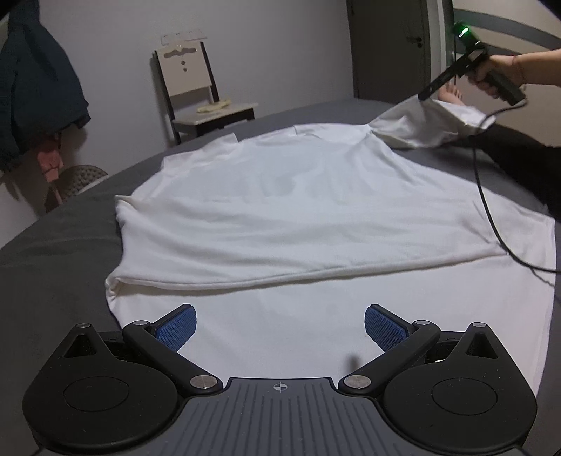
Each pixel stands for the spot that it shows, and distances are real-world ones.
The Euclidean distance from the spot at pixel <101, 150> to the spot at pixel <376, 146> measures 1.554 meters.
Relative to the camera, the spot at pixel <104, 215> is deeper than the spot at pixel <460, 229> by 0.116 meters.
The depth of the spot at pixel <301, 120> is 0.641 meters.
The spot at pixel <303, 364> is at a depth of 0.164 meters.
